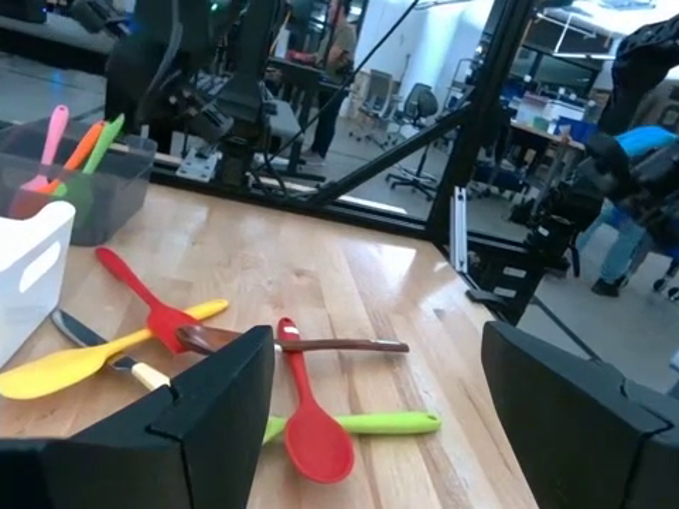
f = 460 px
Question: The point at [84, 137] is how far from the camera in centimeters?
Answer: About 55.2 cm.

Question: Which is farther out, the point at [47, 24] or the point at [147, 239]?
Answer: The point at [47, 24].

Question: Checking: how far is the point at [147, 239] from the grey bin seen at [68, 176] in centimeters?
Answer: About 12.0 cm.

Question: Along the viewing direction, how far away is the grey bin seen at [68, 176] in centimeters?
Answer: About 42.6 cm.

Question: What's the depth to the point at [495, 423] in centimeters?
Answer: About 38.3 cm.

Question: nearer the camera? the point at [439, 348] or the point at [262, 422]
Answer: The point at [262, 422].

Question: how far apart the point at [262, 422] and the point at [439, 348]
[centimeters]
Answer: About 40.4 cm.

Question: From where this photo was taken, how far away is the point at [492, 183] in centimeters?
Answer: About 504.0 cm.

